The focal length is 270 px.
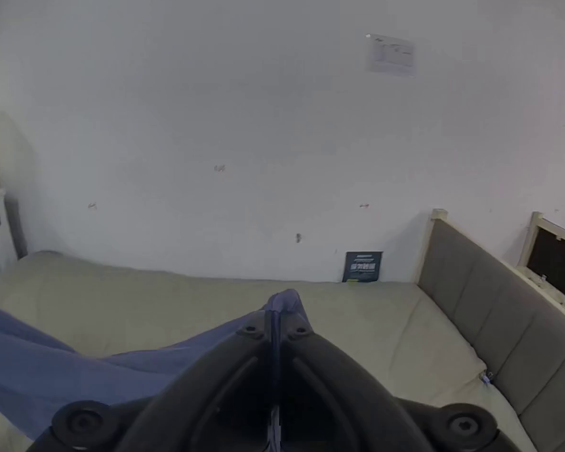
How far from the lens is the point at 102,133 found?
96.4 cm

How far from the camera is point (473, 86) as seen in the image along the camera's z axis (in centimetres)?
92.2

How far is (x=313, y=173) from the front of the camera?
1.055 metres

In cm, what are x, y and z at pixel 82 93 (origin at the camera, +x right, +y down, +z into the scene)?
(-90.2, -56.8, 89.2)

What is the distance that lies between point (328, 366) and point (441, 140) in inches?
48.50

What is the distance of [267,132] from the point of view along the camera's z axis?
995 millimetres

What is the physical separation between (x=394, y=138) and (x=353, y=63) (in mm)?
349

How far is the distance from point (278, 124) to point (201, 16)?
549 millimetres

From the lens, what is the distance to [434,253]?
1.026 m

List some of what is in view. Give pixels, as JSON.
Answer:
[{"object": "cloth", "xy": [45, 357]}, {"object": "grey padded headboard", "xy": [515, 352]}]

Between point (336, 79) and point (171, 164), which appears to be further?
point (171, 164)

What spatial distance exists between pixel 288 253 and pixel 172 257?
0.527 m

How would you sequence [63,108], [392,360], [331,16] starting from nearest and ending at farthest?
[392,360] → [331,16] → [63,108]

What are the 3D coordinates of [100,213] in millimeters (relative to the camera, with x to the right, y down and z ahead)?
(-853, -41, 1088)

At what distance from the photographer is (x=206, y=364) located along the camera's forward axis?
0.076 metres

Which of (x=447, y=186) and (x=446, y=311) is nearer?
(x=446, y=311)

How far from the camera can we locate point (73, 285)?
899 mm

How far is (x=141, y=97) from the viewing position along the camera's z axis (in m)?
0.922
